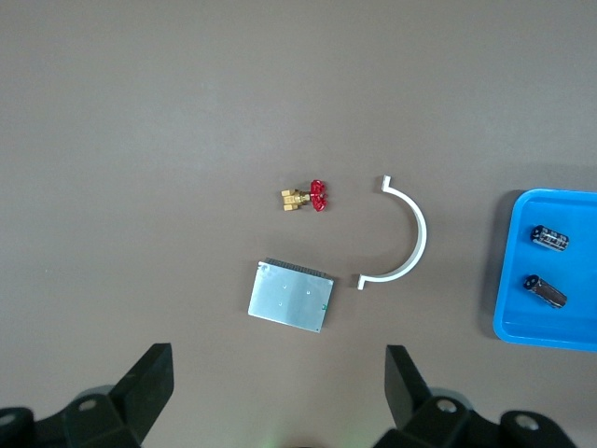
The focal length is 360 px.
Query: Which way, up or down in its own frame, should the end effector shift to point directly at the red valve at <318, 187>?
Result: Up
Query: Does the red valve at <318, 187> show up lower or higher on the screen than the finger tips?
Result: Higher
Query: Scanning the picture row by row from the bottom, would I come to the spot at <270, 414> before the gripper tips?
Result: Yes
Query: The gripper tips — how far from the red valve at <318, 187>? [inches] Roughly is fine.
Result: Approx. 17 in
